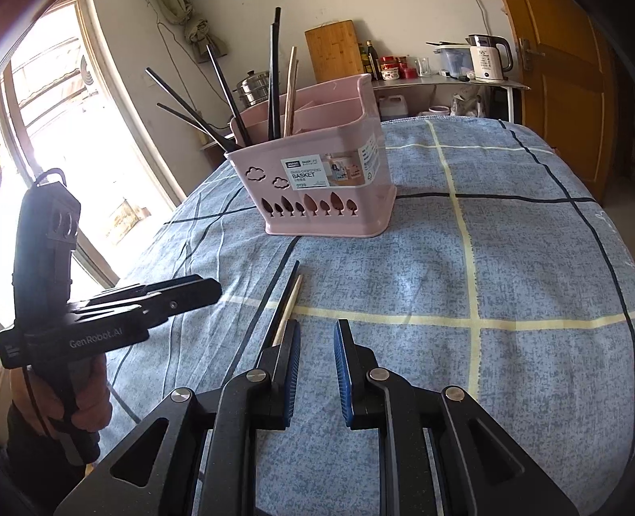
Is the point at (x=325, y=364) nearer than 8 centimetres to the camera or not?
no

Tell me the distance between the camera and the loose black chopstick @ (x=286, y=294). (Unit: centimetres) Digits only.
21.0

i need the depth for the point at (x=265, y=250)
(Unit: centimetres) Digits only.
26.5

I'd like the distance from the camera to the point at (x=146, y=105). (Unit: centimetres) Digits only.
93.0

